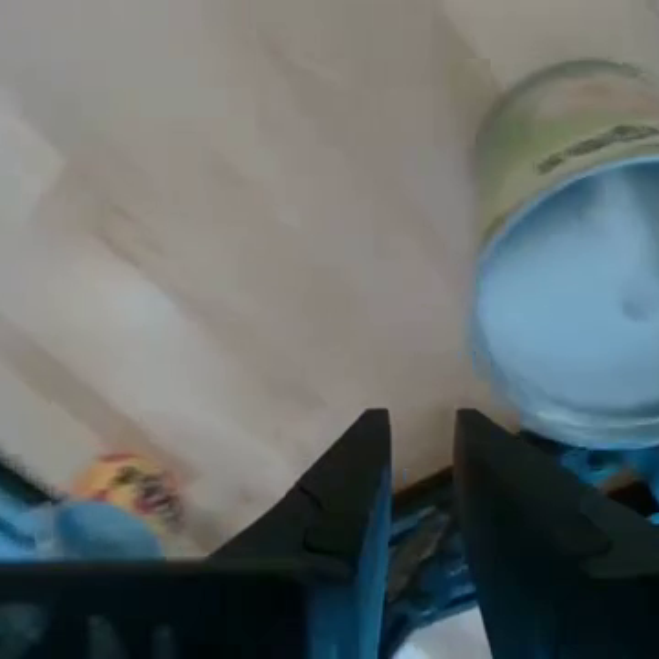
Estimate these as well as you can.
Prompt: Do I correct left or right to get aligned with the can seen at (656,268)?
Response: Right

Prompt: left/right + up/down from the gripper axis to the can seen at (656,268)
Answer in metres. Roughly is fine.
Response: 0.05 metres to the right, 0.02 metres up

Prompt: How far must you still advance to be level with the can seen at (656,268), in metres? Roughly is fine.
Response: About 0.03 metres

